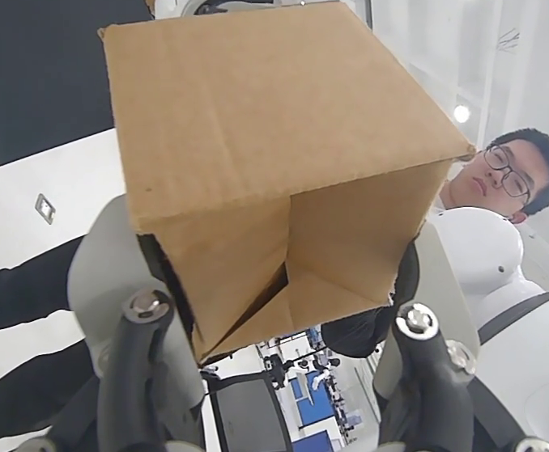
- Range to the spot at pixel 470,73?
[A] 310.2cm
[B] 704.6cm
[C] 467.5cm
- [C] 467.5cm
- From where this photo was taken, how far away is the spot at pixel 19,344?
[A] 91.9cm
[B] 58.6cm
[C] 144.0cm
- [C] 144.0cm
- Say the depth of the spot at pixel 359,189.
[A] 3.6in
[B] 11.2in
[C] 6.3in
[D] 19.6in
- [A] 3.6in
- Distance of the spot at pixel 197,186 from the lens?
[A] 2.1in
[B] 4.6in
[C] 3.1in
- [C] 3.1in
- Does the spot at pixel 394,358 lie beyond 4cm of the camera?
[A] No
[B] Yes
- [B] Yes
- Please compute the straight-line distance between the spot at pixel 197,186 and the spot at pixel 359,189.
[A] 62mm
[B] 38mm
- [B] 38mm
